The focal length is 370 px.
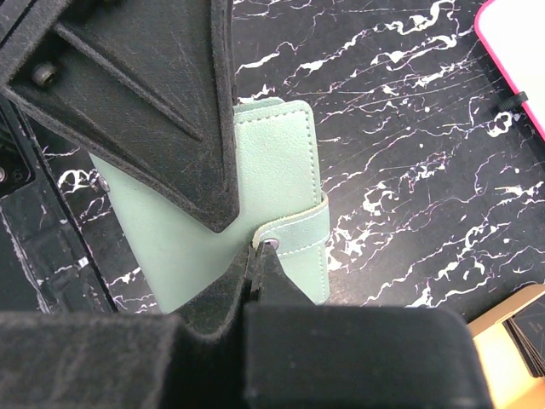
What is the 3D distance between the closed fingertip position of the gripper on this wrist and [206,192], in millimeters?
35

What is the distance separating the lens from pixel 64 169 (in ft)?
1.45

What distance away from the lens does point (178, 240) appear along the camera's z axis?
0.14m

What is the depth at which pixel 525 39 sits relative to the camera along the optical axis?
43.1cm

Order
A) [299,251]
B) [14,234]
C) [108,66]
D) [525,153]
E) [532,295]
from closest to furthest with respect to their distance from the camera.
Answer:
[108,66], [299,251], [532,295], [14,234], [525,153]

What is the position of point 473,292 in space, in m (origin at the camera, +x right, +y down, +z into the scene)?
(0.242, 0.106, 0.437)

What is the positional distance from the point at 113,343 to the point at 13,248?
490 mm

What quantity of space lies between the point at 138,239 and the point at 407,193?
0.38 meters

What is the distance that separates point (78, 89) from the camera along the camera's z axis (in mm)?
106

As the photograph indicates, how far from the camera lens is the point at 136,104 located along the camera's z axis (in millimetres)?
111

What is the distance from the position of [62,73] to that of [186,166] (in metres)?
0.04

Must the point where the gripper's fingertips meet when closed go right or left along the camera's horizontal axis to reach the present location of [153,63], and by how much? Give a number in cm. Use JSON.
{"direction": "left", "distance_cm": 2.8}

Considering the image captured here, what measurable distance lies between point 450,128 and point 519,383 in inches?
12.31

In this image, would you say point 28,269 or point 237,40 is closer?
point 28,269

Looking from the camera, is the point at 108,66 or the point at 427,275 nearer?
the point at 108,66

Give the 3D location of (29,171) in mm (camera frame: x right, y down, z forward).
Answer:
(-287, -39, 434)

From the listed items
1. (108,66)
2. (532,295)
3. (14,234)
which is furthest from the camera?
(14,234)

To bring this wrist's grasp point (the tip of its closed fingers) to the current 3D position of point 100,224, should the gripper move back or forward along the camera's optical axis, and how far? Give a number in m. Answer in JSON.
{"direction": "forward", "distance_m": 0.284}

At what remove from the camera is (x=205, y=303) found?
8.4 cm

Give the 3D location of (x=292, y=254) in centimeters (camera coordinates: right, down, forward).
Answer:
(0.8, 2.0, 14.7)

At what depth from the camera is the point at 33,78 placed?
0.10m

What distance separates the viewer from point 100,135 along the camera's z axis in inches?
4.45

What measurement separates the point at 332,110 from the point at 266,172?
1.165ft

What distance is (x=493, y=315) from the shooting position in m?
0.41

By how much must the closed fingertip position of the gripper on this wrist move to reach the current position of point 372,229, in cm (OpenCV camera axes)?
(12.7, 1.1, 29.5)
